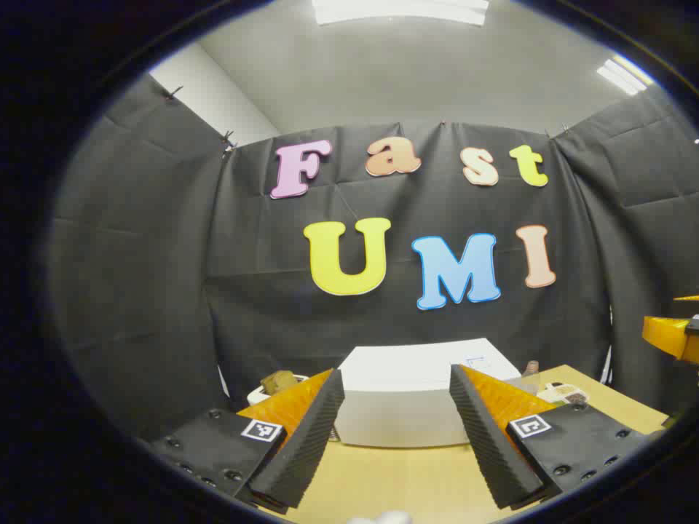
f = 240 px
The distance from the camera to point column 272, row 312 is 88.0 cm.
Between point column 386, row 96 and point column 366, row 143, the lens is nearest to point column 366, row 143.
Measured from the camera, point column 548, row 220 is 81.0 cm away.
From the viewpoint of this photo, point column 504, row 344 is 74.9 cm away.
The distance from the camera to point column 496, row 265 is 83.5 cm.
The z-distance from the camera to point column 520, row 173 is 88.7 cm.
